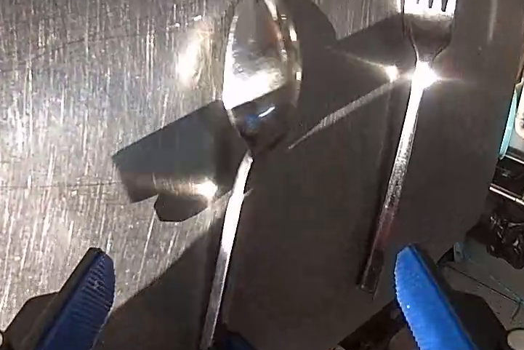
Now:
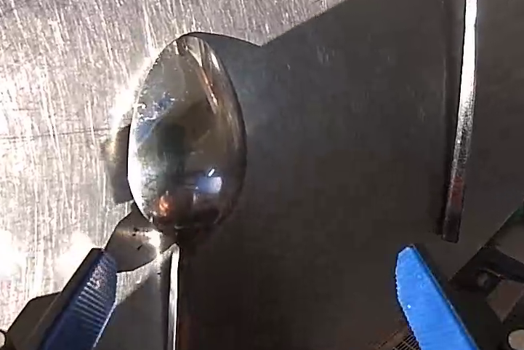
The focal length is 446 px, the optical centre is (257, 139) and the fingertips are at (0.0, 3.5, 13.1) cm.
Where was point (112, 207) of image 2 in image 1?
[75, 251]
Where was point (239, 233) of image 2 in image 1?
[185, 277]
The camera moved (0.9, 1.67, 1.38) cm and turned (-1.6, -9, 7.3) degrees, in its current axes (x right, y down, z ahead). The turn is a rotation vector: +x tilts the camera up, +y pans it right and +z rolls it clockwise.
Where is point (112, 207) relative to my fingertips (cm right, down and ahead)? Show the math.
Match in image 1: (75, 251)
Lens distortion: too large to triangulate
Depth ≈ 11.3 cm
Right of the camera ≈ -3.9 cm
Down from the camera ≈ 1.8 cm
Offset = (right, down, depth) − fingertips = (-3.9, 1.8, 11.3) − (0.0, 3.5, 13.1) = (-3.9, -1.7, -1.8) cm
Between the fingers? no
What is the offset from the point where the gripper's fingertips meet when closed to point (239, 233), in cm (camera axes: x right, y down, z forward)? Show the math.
Match in image 1: (185, 277)
Lens distortion: too large to triangulate
Depth ≈ 14.2 cm
Right of the camera = (x − centre x) × depth / focal length = (239 − 257) × 14.2 / 446 = -0.6 cm
Down from the camera = (y − centre y) × depth / focal length = (233 − 139) × 14.2 / 446 = 3.0 cm
Offset = (right, down, depth) − fingertips = (-0.6, 3.0, 14.2) − (0.0, 3.5, 13.1) = (-0.6, -0.5, 1.1) cm
Between the fingers? maybe
